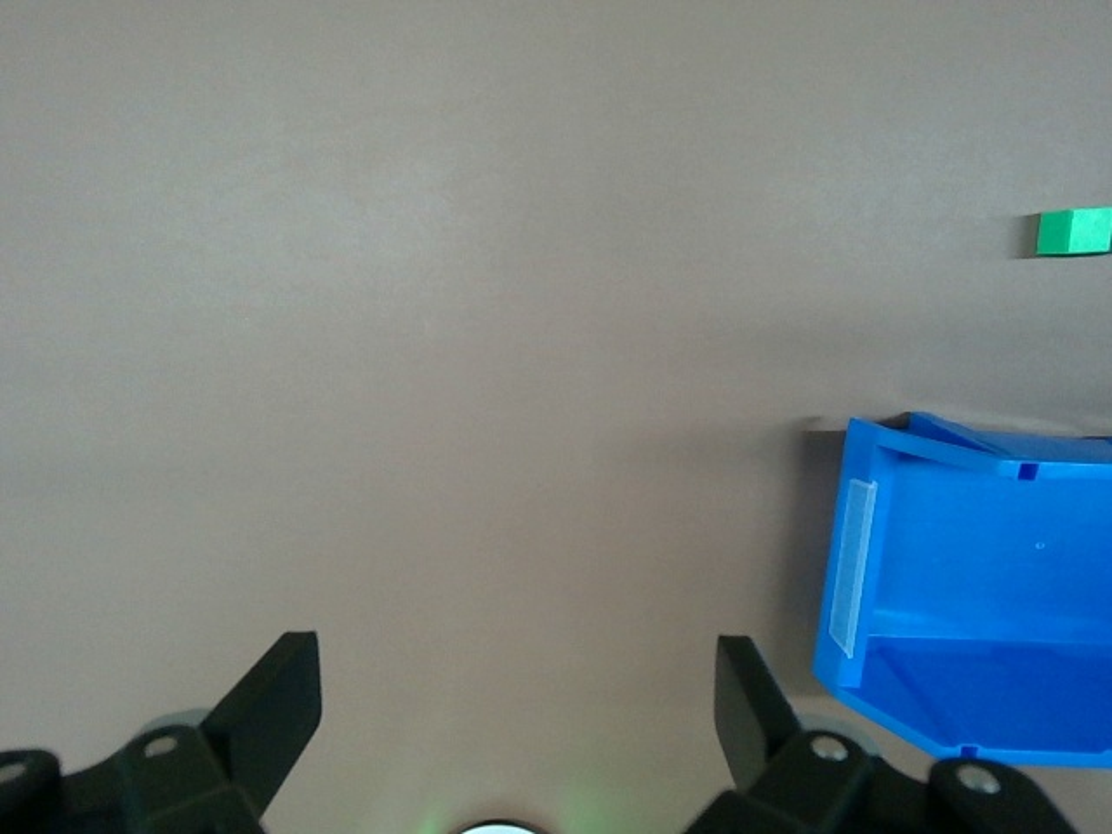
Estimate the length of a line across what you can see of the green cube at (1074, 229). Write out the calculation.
True size ≈ 3.4 cm
Edge pixels: (1074, 209), (1074, 254)
Apparent size = 254 - 209 = 45 px
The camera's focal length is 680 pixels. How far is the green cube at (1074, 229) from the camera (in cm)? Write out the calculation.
Depth = focal length * true size / apparent size = 680 * 3.4 / 45 = 51.4 cm
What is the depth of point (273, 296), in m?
0.580
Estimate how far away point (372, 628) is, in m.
0.645
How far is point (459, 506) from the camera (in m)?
0.616
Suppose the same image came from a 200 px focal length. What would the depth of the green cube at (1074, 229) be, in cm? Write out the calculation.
Depth = focal length * true size / apparent size = 200 * 3.4 / 45 = 15.1 cm
